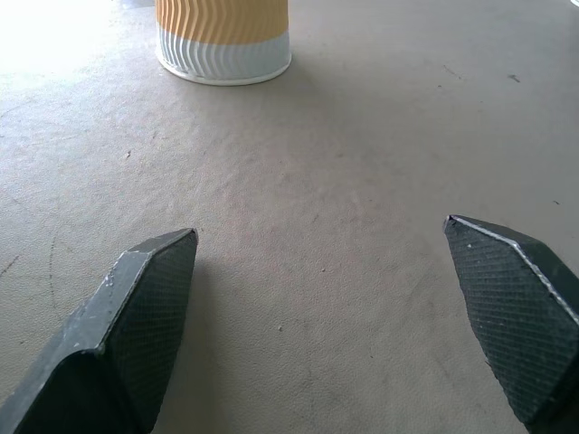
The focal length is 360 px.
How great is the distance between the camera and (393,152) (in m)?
0.147

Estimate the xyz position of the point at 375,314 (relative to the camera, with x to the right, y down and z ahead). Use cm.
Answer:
(2.4, 2.6, 9.8)

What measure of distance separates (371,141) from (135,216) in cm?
9.7

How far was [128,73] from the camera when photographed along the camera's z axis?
176mm

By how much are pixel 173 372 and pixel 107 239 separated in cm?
4.7

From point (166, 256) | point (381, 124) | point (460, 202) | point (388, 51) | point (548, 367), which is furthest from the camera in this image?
point (388, 51)

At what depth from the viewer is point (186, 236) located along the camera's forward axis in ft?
0.315

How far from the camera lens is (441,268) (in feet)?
0.356

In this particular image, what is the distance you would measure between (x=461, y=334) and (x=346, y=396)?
36mm

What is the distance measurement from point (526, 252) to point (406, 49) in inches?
7.35

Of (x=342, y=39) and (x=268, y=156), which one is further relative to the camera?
(x=342, y=39)

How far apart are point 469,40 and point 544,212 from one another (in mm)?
159

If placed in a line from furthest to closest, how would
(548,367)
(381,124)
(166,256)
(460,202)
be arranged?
(381,124) → (460,202) → (166,256) → (548,367)

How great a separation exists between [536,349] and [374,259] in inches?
1.98

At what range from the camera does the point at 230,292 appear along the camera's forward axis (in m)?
0.100

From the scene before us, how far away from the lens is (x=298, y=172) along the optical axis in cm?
13.5

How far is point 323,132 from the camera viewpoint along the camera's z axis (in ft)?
0.502

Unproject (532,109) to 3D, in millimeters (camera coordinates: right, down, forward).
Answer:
(123, -56, 177)

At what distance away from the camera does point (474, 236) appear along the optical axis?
0.085m

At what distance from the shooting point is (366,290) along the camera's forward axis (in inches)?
4.06

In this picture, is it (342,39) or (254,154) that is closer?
(254,154)

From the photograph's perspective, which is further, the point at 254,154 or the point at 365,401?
the point at 254,154

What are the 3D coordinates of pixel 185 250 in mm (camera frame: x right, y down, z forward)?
(-27, 8, 94)
